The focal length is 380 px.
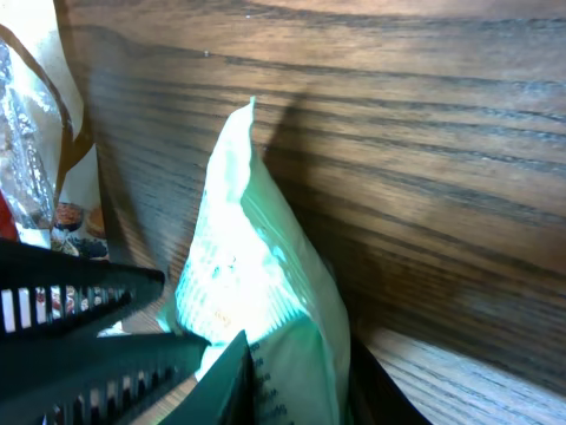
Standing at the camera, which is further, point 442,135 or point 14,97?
point 14,97

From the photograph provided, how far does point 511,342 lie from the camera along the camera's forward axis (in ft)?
0.256

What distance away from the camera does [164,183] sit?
14.7 cm

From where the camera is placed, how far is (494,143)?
2.64 inches

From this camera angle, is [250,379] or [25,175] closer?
[250,379]

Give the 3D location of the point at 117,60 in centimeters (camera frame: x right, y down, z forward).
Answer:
(-5.9, -5.4, 13.8)

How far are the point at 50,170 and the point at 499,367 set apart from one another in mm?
184

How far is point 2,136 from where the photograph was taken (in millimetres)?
176

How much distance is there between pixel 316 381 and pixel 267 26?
81 millimetres

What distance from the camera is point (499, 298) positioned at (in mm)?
76

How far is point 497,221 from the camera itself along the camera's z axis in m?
0.071

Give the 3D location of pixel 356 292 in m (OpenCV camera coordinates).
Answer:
(0.020, 0.021, 0.102)

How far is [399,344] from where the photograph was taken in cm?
9.8

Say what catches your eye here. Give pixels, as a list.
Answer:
- packet (248,260)

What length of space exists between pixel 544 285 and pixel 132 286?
0.149 m

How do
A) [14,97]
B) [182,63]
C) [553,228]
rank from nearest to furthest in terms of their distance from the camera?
[553,228] < [182,63] < [14,97]

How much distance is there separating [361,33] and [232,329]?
8.2cm

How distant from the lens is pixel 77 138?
17.2 centimetres
